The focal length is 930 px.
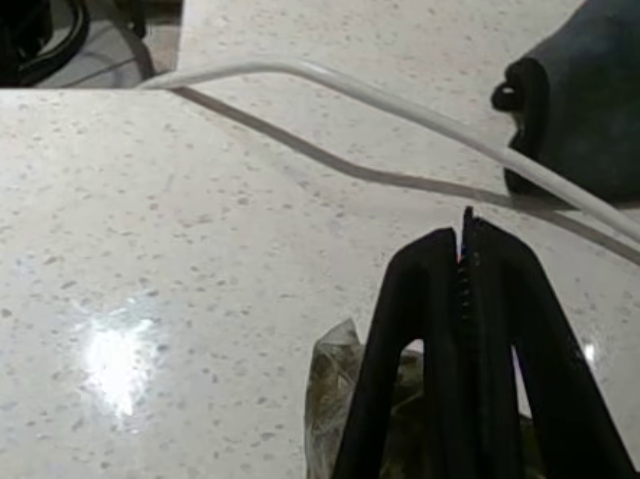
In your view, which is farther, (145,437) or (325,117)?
(325,117)

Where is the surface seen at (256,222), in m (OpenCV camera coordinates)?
(-0.024, -0.006, 0.367)

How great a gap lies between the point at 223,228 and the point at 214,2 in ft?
0.505

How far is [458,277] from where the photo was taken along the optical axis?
0.391 ft

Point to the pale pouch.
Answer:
(402, 449)

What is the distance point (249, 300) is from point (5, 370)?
8.6 centimetres

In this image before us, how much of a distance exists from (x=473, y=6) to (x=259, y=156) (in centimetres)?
15.1

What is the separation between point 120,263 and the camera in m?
0.353

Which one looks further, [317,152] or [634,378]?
[317,152]

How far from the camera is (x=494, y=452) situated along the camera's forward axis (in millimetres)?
90

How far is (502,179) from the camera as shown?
0.386 meters

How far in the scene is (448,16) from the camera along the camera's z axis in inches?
18.12

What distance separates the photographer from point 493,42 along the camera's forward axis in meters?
0.449

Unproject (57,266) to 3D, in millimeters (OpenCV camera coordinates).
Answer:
(-97, 10, 351)

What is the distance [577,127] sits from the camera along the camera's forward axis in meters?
0.371

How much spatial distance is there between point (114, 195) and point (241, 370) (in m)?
0.098

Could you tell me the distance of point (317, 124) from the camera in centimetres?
40.5
